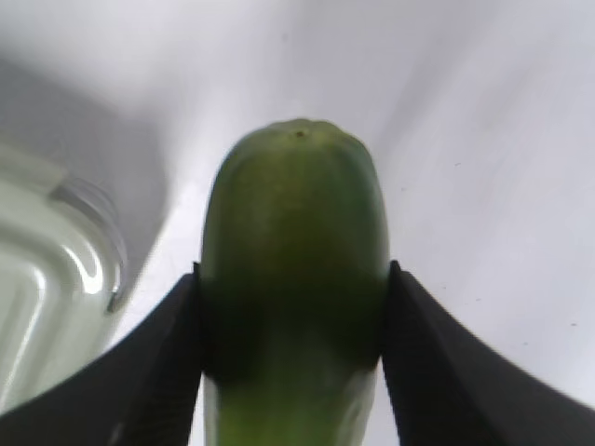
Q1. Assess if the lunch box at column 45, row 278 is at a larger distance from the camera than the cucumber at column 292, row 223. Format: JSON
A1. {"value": true}

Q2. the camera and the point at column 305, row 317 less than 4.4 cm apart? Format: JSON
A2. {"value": false}

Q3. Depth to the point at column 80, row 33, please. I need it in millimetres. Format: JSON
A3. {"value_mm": 151}

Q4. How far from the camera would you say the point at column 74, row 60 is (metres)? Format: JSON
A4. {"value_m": 0.155}

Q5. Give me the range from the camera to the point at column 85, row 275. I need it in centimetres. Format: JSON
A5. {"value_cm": 19.1}

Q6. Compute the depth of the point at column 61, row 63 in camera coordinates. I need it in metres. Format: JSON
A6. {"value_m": 0.155}

